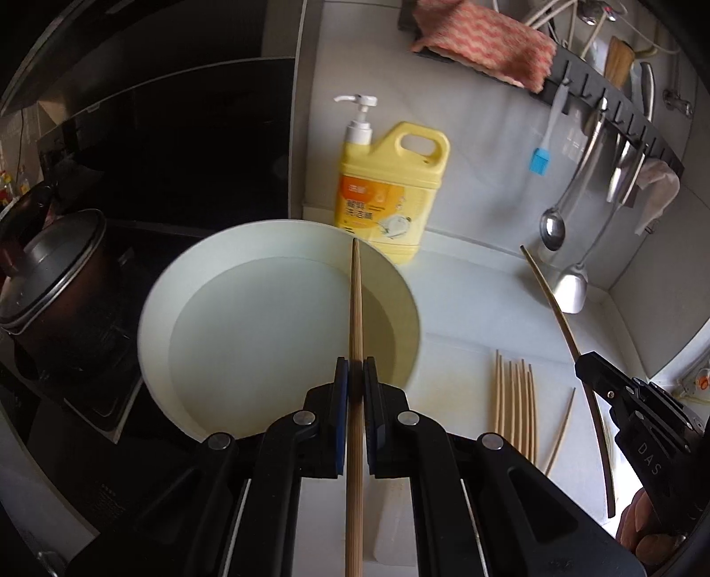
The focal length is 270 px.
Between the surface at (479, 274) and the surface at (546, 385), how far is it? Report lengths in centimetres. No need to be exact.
23 cm.
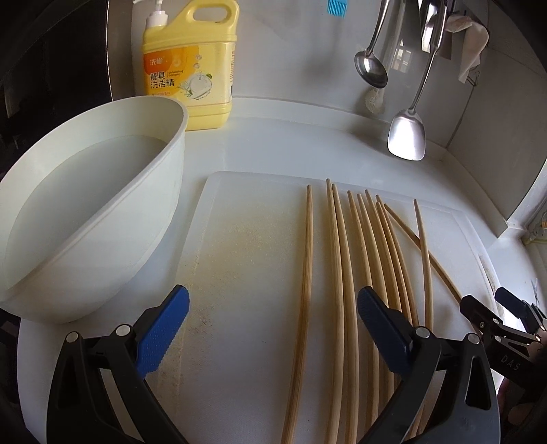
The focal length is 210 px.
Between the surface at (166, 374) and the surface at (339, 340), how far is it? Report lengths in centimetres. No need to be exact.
11 cm.
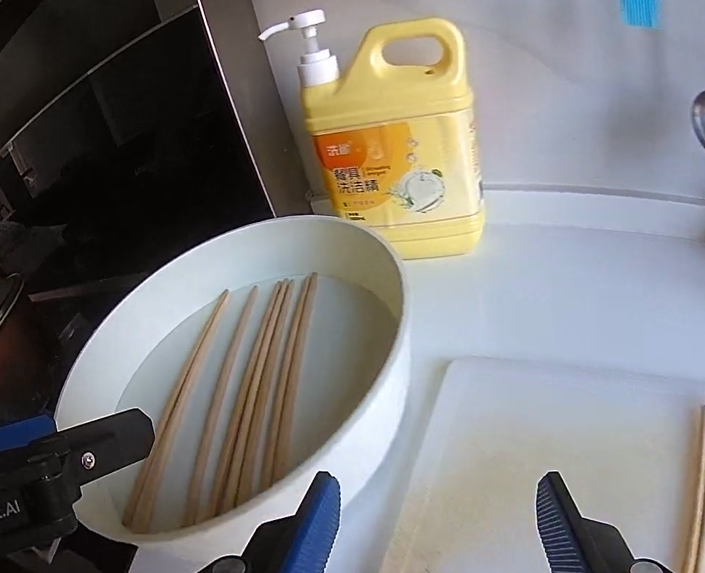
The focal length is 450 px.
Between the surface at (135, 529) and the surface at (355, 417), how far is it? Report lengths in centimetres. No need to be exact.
18 cm.
